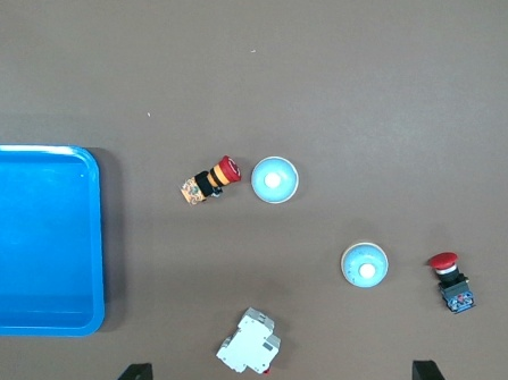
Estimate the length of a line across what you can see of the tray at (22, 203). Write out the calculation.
Physical span ≈ 26.0 cm
Edges: (25, 146), (25, 335)
Apparent span = 335 − 146 = 189 px
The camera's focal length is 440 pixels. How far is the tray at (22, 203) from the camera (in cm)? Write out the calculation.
Distance from the camera = focal length × physical span ÷ apparent span = 440 × 26.0 ÷ 189 = 60.5 cm
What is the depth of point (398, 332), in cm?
63.1
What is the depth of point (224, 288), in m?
0.628
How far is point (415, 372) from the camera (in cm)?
14.9
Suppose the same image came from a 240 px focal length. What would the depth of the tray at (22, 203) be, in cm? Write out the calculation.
Distance from the camera = focal length × physical span ÷ apparent span = 240 × 26.0 ÷ 189 = 33.0 cm
